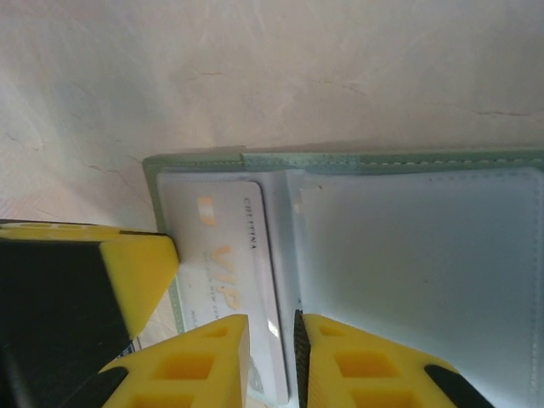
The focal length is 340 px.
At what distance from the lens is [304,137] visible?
0.331 feet

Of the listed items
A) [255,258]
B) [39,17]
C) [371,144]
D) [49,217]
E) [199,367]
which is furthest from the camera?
[49,217]

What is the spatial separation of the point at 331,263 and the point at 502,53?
67 mm

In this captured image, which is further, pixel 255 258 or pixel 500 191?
pixel 255 258

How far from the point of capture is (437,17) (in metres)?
0.072

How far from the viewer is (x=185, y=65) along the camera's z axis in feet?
0.393

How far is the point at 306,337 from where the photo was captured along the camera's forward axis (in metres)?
0.074

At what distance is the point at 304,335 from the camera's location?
76 mm

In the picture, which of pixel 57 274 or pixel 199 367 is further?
pixel 57 274

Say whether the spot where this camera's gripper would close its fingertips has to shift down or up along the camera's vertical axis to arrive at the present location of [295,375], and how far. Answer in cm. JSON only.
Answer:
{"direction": "down", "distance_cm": 2.9}

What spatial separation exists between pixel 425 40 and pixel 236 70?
2.22 inches

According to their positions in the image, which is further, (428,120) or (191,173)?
(191,173)

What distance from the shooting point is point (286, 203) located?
107mm

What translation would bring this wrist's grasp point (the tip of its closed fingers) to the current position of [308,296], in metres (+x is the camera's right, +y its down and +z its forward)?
(0.012, -0.005, 0.019)

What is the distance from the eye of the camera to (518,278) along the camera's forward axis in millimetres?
75

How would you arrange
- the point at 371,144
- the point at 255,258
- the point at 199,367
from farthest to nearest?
the point at 255,258
the point at 371,144
the point at 199,367

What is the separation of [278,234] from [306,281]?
0.018 metres

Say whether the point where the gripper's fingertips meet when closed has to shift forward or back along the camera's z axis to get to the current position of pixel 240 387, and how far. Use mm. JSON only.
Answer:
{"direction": "back", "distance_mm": 21}

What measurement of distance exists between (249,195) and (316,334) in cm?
5.1

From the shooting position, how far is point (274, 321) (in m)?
0.121

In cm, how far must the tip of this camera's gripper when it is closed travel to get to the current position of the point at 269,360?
4.4

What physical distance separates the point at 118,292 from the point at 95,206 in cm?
10.4

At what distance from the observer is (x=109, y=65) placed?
146 mm

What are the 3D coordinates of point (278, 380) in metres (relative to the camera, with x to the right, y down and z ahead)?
(0.004, 0.068, 0.130)

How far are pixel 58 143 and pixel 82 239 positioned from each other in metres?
0.120

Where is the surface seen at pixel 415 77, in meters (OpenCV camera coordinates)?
(0.035, -0.030, 0.079)

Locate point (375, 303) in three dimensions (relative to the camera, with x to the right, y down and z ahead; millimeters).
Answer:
(31, 29, 97)
